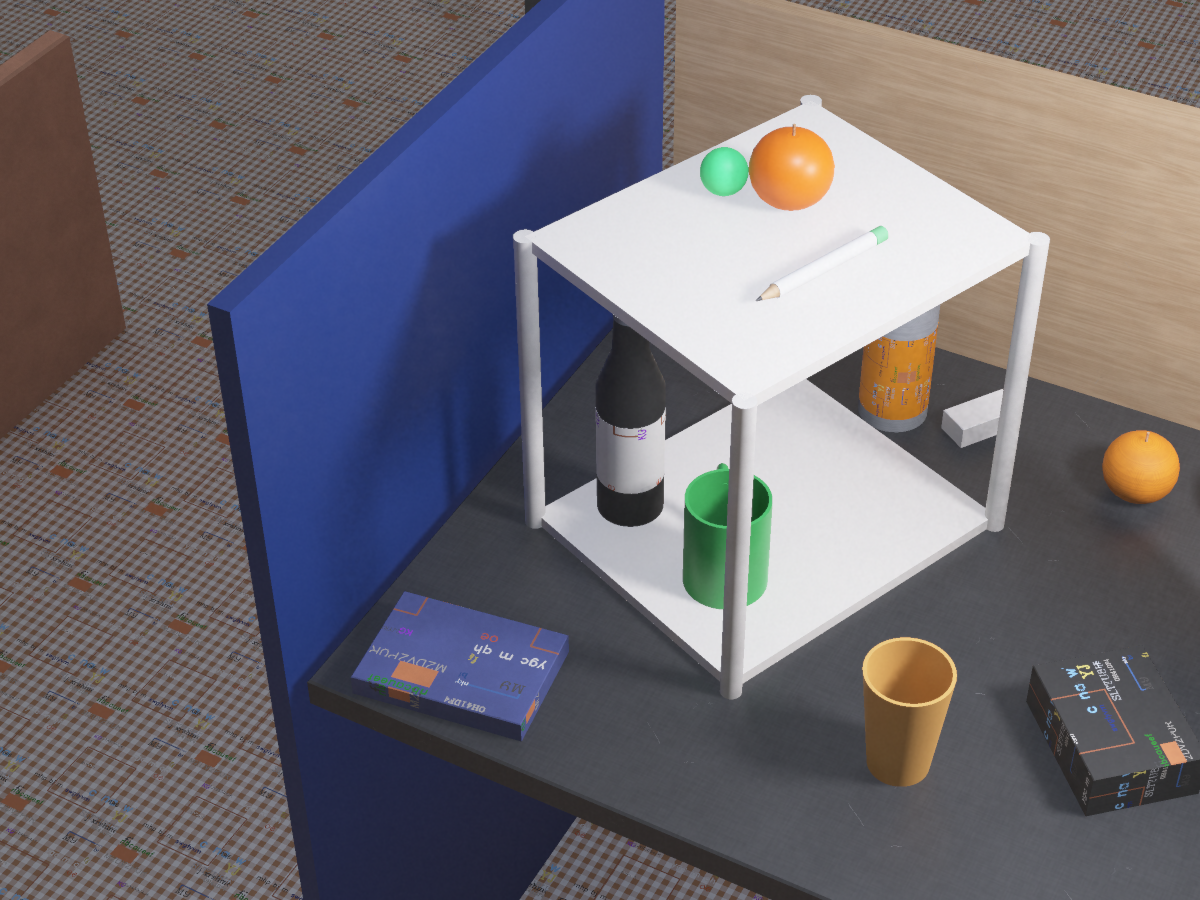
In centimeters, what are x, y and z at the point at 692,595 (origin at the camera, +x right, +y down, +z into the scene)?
(7.9, 12.4, 185.2)

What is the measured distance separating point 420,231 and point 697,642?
41.1 cm

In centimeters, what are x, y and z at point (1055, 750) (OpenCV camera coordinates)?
(36.3, 24.0, 173.0)

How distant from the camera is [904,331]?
1.95 meters

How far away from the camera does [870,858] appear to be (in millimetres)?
1661

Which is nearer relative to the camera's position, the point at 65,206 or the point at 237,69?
the point at 65,206

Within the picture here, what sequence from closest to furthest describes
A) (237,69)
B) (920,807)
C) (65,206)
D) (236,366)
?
(236,366)
(920,807)
(65,206)
(237,69)

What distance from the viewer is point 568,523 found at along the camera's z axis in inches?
75.78

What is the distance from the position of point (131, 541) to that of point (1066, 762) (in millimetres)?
1587

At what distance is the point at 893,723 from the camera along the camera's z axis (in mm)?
1655

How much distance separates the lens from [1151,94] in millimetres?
3748

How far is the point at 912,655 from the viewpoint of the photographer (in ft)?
5.56

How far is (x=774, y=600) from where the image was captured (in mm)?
1851

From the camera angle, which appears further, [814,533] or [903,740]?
[814,533]

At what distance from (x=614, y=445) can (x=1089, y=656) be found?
0.43m

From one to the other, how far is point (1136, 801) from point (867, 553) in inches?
12.98

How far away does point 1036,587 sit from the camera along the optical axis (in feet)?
6.16
